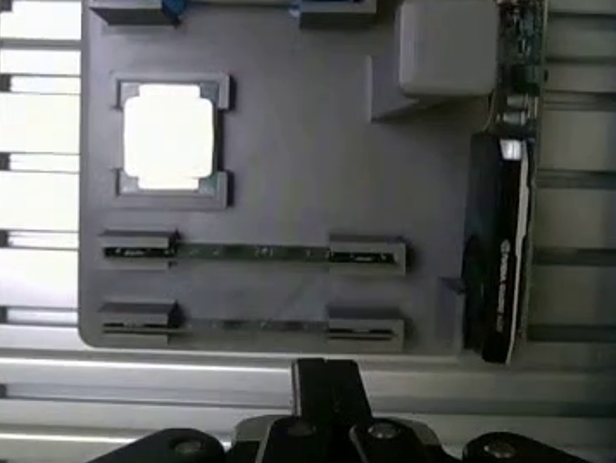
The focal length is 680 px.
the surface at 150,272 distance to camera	338 millimetres
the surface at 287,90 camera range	330 millimetres
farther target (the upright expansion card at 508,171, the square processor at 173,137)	the square processor
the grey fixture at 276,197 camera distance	335 millimetres
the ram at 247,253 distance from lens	336 millimetres
